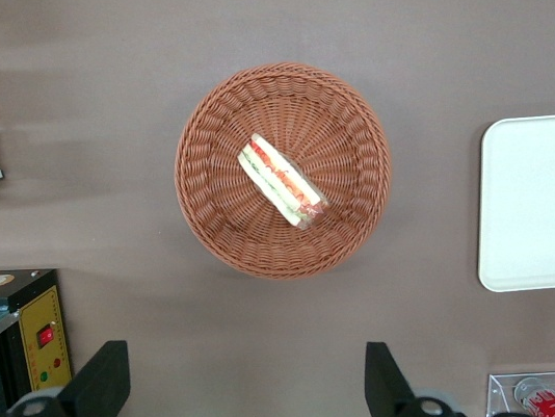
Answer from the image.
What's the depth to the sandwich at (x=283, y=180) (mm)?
508 mm
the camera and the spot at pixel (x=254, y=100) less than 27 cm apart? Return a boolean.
False
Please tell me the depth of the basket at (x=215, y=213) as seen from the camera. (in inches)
23.6 in
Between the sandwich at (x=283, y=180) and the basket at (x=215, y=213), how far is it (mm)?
141 mm
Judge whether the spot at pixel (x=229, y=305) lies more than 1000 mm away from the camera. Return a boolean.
False
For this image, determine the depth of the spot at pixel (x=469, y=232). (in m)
0.615 m
